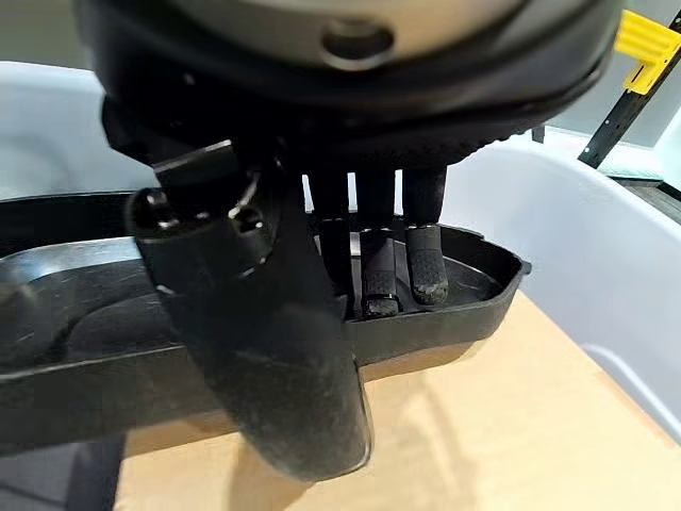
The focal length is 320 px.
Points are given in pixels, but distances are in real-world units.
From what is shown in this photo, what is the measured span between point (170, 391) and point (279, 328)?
4.5 centimetres

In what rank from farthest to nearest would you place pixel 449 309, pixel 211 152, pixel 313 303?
pixel 449 309 → pixel 313 303 → pixel 211 152

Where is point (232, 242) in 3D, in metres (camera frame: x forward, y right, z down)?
(0.060, -0.020, -0.004)

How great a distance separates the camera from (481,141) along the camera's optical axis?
0.212ft

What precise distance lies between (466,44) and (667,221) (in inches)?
8.50

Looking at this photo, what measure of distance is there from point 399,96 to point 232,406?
3.00 inches

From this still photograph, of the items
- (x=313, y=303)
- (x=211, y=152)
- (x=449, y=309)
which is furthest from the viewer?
(x=449, y=309)

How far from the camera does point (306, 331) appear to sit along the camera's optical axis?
7.6 cm

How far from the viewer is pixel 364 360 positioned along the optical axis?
0.13 metres

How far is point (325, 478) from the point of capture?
95mm

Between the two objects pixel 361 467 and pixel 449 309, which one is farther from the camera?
pixel 449 309

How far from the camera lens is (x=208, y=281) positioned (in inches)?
2.44

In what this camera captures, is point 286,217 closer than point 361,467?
Yes

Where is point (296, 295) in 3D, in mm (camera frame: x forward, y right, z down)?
(72, -9, 7)

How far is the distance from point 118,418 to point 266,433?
1.77 inches

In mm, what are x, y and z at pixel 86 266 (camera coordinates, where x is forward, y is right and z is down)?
(162, -126, 1)

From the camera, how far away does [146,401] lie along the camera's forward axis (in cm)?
9.1

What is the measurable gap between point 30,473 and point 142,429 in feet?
0.17

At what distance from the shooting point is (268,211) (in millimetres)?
63

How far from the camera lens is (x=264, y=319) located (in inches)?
2.75

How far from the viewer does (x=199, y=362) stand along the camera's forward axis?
73mm

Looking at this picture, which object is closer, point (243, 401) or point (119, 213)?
point (243, 401)

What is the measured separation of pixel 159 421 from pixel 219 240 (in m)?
0.07
